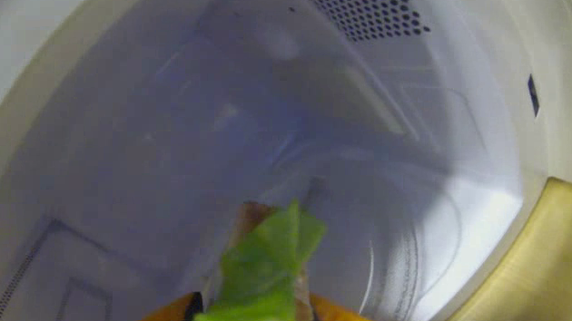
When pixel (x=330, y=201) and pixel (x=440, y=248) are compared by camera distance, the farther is pixel (x=330, y=201).
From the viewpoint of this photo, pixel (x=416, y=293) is 0.13 metres away.
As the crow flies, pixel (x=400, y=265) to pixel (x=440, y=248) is 0.03 metres.
